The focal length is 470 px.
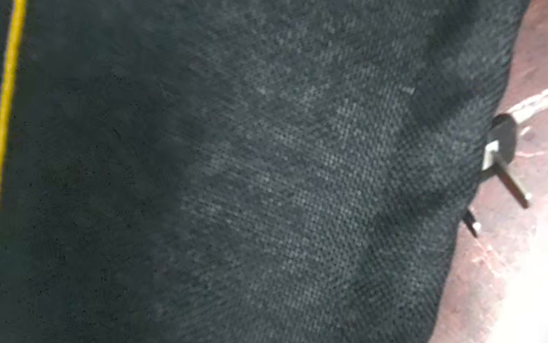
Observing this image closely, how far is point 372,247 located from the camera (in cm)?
9.0

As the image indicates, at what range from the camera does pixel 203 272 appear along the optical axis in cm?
9.4

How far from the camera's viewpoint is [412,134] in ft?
0.294

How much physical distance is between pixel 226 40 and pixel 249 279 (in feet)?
0.140

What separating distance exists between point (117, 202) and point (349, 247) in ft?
0.147

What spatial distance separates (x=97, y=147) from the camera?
0.314 ft

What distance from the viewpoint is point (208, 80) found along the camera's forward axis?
94 mm

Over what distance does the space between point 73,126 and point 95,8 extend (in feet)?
0.066

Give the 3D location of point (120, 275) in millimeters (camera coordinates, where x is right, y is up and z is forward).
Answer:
(-29, -19, 97)

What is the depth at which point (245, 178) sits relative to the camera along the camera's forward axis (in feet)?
0.305

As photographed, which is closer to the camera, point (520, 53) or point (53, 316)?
point (53, 316)

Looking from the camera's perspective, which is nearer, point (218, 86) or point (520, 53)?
point (218, 86)

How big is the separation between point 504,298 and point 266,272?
82 millimetres

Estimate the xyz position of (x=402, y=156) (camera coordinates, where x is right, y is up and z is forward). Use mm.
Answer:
(25, 3, 89)

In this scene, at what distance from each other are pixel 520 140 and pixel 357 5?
0.221 ft

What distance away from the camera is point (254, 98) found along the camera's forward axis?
0.305 ft

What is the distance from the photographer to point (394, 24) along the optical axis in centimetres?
9.2

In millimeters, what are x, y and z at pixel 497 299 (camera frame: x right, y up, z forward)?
(68, -36, 131)

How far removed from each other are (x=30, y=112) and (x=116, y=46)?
1.9 cm

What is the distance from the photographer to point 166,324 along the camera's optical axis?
96 mm
